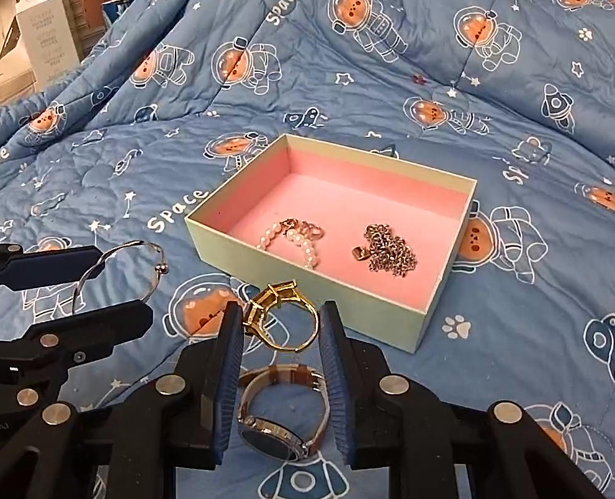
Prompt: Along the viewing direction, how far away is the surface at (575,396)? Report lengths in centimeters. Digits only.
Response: 20.4

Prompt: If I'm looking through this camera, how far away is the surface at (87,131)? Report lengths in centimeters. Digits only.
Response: 53.7

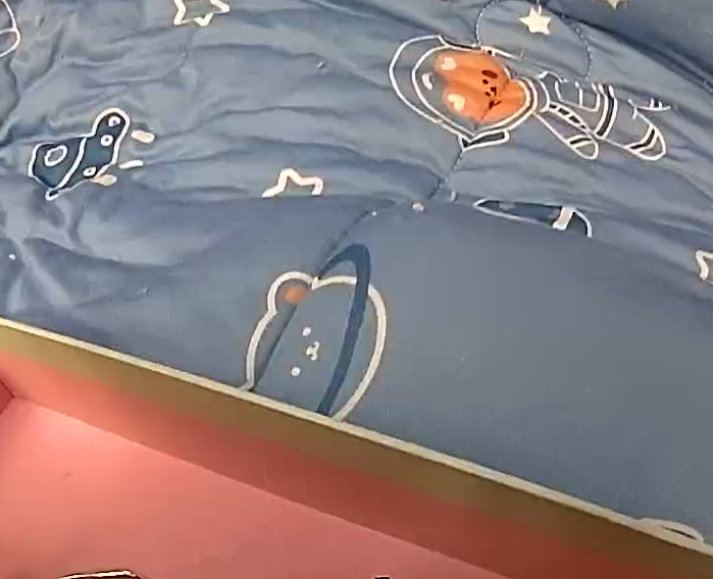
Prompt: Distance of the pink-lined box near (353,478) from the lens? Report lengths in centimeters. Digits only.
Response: 12.5

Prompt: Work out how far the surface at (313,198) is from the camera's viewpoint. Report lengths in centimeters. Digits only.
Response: 22.8

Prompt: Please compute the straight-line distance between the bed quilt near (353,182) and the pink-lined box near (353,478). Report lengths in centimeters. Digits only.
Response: 13.7

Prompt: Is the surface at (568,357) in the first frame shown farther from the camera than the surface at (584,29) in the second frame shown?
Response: nope

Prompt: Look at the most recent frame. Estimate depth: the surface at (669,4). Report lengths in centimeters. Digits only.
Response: 23.8

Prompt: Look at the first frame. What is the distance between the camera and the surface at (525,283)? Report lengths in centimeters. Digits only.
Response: 27.5

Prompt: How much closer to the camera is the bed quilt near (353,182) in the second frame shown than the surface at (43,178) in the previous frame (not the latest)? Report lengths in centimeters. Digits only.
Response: 20.1

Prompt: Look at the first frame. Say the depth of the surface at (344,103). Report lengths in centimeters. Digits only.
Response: 50.3

